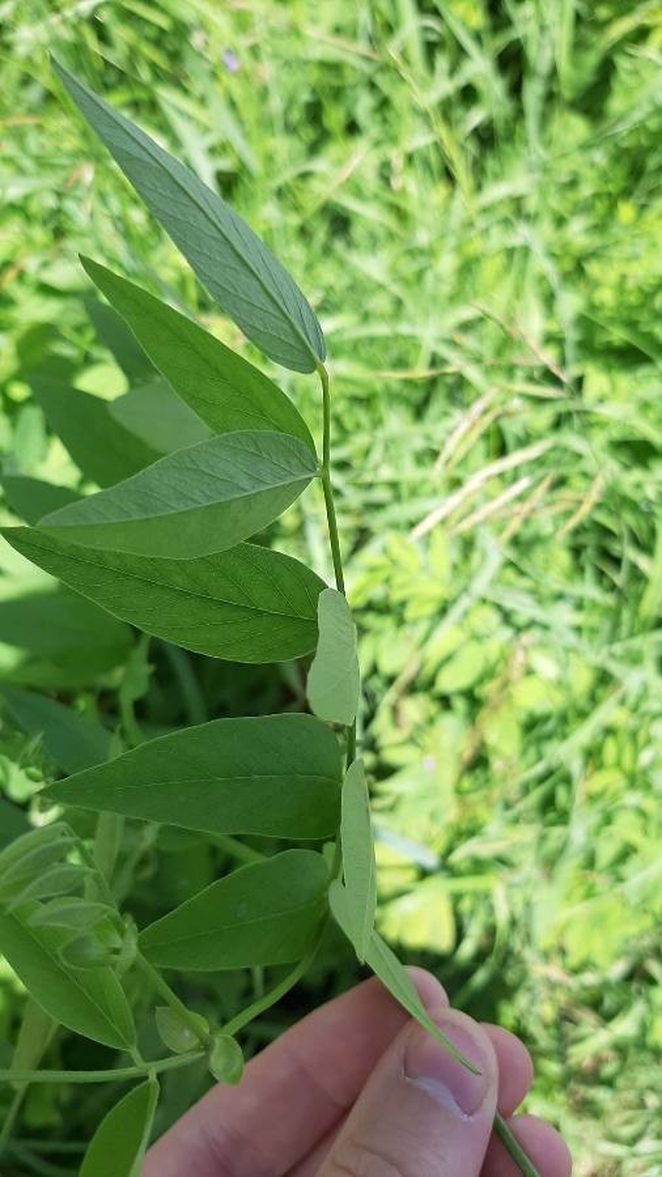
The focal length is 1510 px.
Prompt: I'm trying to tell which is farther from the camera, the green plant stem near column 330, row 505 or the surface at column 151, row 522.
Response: green plant stem near column 330, row 505

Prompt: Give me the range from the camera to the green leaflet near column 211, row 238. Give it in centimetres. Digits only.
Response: 22.9

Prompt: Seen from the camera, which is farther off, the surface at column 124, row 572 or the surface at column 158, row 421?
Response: surface at column 158, row 421

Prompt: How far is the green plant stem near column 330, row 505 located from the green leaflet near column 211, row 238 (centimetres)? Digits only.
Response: 4.5

